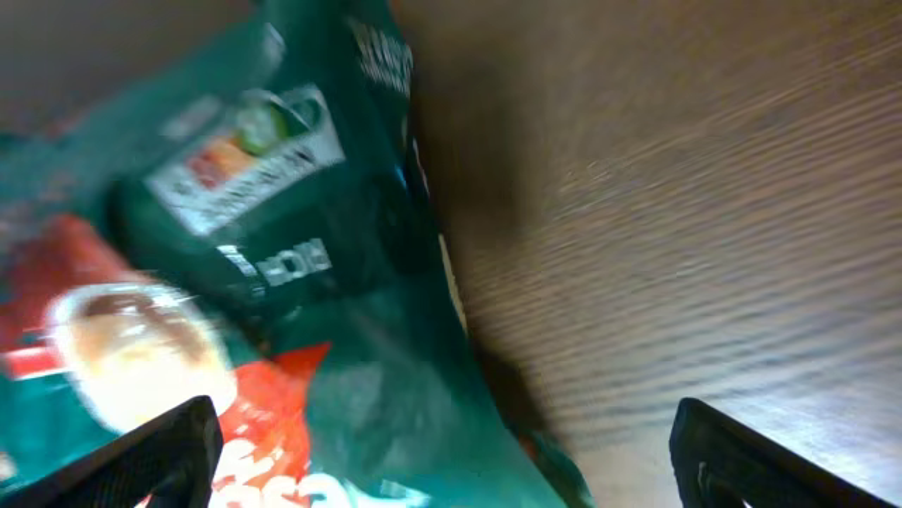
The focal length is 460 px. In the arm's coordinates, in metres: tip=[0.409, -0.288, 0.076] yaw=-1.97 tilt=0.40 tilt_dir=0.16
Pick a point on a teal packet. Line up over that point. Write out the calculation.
Teal packet: pixel (236, 171)
Where the gripper would land: (494, 325)
Offset right in the picture ≈ -0.047 m
Offset up in the picture ≈ 0.052 m
Picture right, in the arm's axes = (cos(yaw), sin(yaw)) = (cos(-1.97), sin(-1.97)) = (-0.389, -0.921)
Picture up, in the arm's axes = (-sin(yaw), cos(yaw)) = (0.921, -0.389)
Move = offset right · picture right + offset up · picture up = -0.047 · (-0.389, -0.921) + 0.052 · (0.921, -0.389) = (0.066, 0.023) m
New position = tip + move = (0.409, -0.288) + (0.066, 0.023) = (0.475, -0.265) m
Distance to move = √(0.066² + 0.023²) = 0.070 m
Lined up before the move (within 0.02 m)? 0.070 ≥ 0.02, so no
